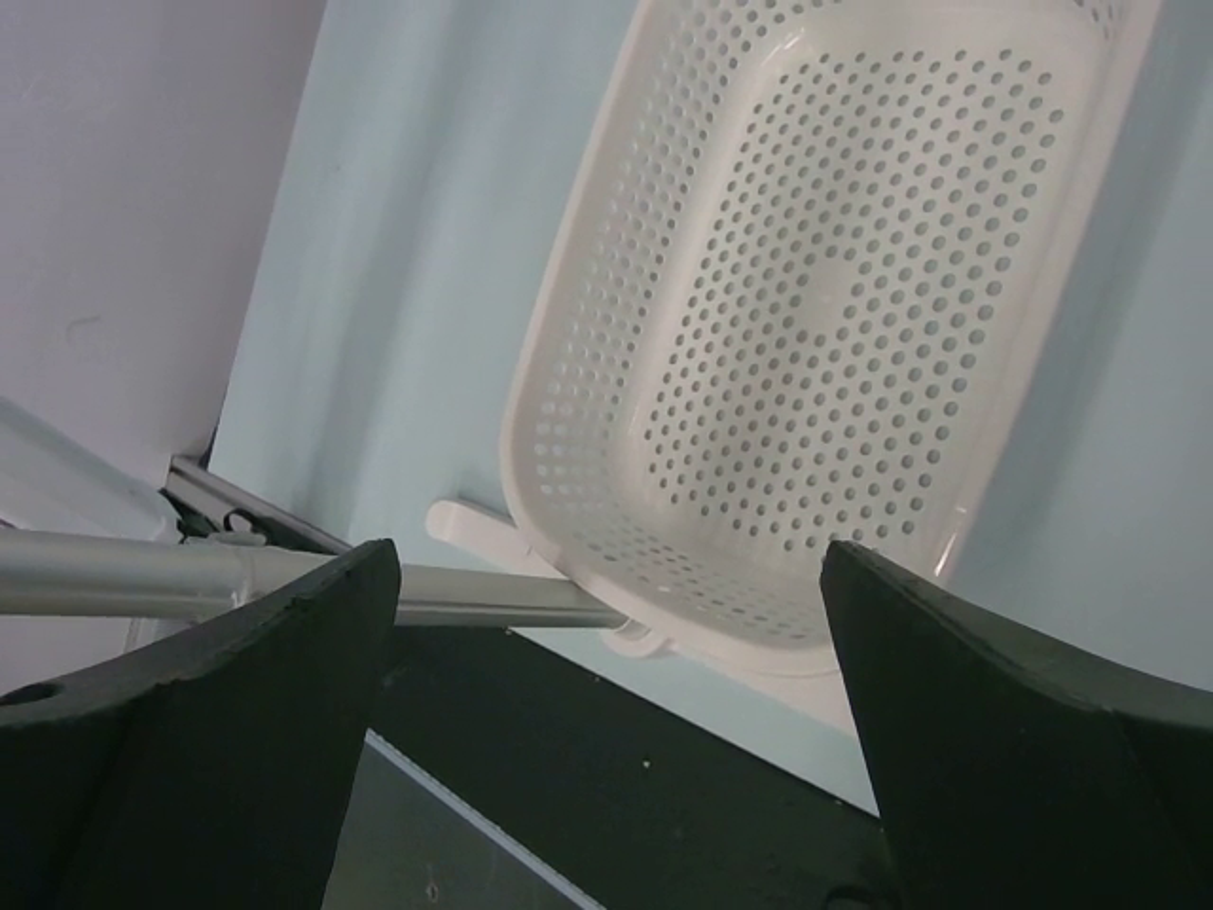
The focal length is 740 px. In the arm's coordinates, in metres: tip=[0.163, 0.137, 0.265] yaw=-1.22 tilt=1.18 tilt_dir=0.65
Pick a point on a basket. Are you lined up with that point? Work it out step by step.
Basket: at (831, 203)
Spot straight below the gripper: (930, 577)
Offset right in the picture ≈ -0.032 m
Offset up in the picture ≈ 0.200 m
Picture right, in the arm's axes = (cos(yaw), sin(yaw)) = (cos(-1.22), sin(-1.22)) = (0.344, -0.939)
Picture up, in the arm's axes = (-sin(yaw), cos(yaw)) = (0.939, 0.344)
Move = offset right × picture right + offset up × picture up = -0.032 × (0.344, -0.939) + 0.200 × (0.939, 0.344) = (0.177, 0.099) m
Goal = tip + move = (0.163, 0.137) + (0.177, 0.099) = (0.340, 0.236) m
Distance to move = √(0.177² + 0.099²) = 0.203 m
Lined up (within 0.02 m)? 0.203 ≥ 0.02, so no
